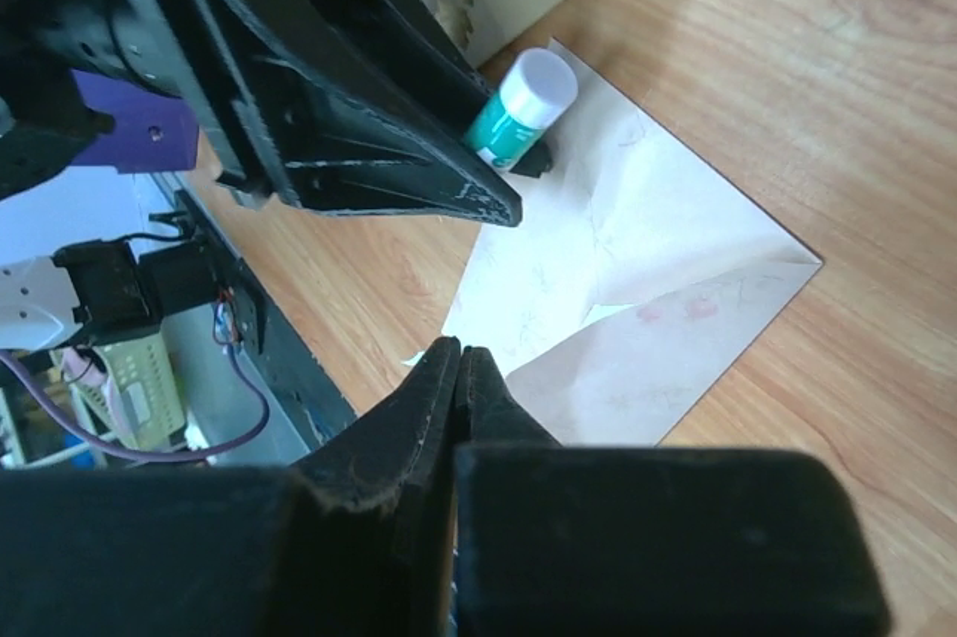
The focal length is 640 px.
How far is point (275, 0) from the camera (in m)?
0.171
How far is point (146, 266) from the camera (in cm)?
56.4
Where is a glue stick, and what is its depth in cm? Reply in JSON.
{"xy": [534, 95], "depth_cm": 17.9}
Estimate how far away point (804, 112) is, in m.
0.159
